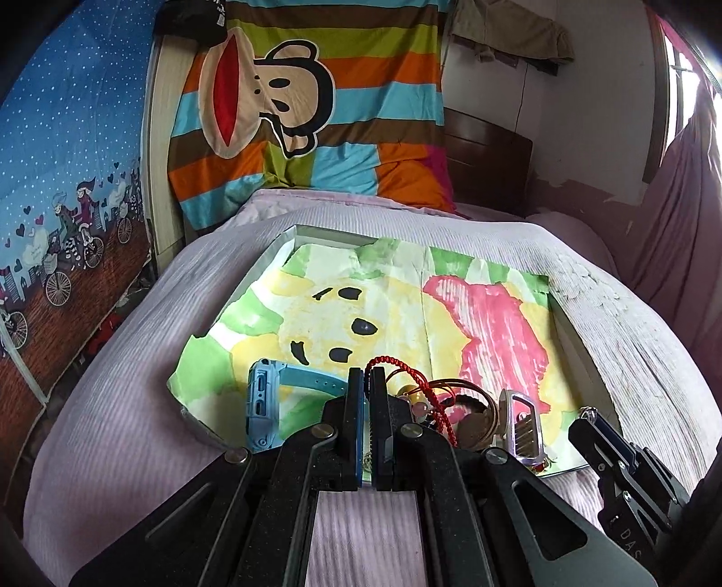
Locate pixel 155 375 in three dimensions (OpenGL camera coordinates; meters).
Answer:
(-0.143, -0.050, -0.148)

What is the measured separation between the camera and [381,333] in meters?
0.242

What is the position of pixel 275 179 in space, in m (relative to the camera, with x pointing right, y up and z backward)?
(-0.352, 0.501, -0.999)

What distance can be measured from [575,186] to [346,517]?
1.633 metres

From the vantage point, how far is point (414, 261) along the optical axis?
0.311 meters

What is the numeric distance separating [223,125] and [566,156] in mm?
1733

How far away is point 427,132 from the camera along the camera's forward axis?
3.788ft

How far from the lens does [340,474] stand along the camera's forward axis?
0.067m

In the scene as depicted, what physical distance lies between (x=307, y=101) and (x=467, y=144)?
2.935ft

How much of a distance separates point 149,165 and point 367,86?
41.14 inches

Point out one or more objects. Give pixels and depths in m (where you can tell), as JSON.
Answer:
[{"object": "blue watch", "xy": [275, 401], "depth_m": 0.131}, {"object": "shallow grey tray", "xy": [582, 356], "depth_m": 0.236}, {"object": "red cord bracelet", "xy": [422, 388]}, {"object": "striped monkey blanket", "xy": [297, 118], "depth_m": 1.037}, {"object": "silver clip", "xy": [520, 422], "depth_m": 0.168}]

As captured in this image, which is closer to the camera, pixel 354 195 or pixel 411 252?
pixel 411 252

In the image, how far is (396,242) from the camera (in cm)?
31.0

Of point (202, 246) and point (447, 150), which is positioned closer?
point (202, 246)

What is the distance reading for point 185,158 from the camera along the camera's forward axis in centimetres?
88.3

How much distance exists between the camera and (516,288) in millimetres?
313

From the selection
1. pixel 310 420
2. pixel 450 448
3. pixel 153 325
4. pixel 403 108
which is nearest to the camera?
pixel 450 448

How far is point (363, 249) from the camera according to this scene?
0.313m
